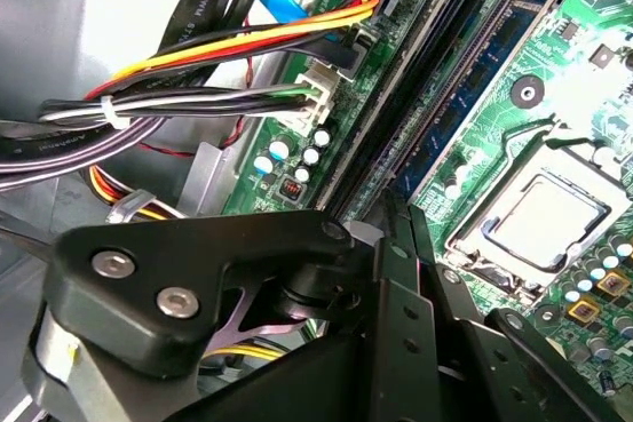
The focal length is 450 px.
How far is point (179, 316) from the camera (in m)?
0.07
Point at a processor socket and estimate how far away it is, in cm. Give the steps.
Pixel: (551, 205)
Opposite edges: (482, 278), (601, 151)
Span in the image = √((601 − 482)² + (278 − 151)²) = 174 px
True span ≈ 7.0 cm
Distance from the camera = focal length × true span ÷ span in the image = 450 × 7.0 ÷ 174 = 18.1 cm
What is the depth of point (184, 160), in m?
0.21
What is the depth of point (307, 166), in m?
0.18
